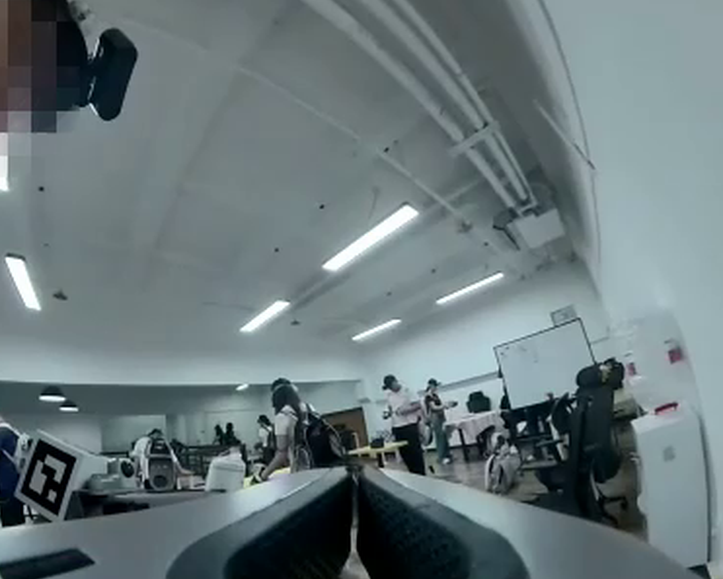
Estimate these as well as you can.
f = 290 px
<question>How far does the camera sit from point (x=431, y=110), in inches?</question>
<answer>Approx. 64.9 inches.</answer>
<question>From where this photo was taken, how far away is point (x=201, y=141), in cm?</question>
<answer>Approx. 247.1 centimetres.</answer>
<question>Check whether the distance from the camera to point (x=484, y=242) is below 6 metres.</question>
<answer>Yes.</answer>
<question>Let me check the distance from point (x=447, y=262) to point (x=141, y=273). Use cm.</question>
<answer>Approx. 502.8 centimetres.</answer>
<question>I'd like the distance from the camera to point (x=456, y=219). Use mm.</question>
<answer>Approx. 3981 millimetres.</answer>
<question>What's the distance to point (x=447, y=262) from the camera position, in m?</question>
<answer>Approx. 5.035 metres.</answer>
